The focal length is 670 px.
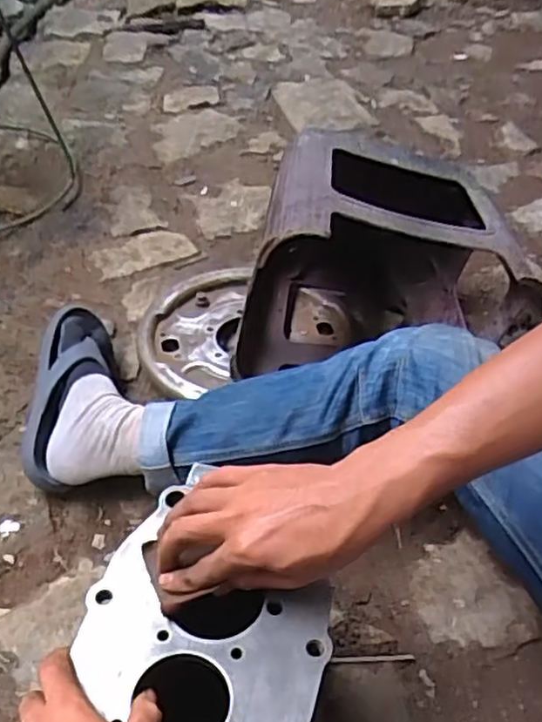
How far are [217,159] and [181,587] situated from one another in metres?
1.067

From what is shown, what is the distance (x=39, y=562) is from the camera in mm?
745

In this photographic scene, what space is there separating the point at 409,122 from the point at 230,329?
721 millimetres

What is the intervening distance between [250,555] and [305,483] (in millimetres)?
57

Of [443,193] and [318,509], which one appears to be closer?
[318,509]

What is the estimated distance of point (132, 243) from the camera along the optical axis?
117.1 cm

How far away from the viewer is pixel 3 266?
112.2 cm

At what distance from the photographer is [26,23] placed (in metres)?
1.701

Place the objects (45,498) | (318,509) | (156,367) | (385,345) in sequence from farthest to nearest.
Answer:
1. (156,367)
2. (45,498)
3. (385,345)
4. (318,509)

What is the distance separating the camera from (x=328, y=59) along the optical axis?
5.602 feet

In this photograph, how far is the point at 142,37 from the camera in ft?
5.754

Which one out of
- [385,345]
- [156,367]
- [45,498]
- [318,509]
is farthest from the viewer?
[156,367]

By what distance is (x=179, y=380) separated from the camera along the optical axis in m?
0.883

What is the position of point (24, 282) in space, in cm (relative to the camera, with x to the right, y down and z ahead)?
(-38.3, -11.1, 109.5)

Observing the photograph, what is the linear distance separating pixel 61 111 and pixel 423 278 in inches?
35.36

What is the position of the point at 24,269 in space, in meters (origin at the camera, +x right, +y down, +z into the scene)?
(-0.388, -0.133, 1.114)

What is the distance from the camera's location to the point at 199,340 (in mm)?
958

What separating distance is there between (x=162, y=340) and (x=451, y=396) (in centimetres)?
61.9

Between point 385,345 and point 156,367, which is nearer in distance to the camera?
point 385,345

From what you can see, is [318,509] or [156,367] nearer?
[318,509]

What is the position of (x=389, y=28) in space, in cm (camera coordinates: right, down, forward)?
(30.1, -80.7, 185.3)

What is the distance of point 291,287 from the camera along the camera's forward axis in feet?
3.362

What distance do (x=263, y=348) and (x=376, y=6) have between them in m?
1.417
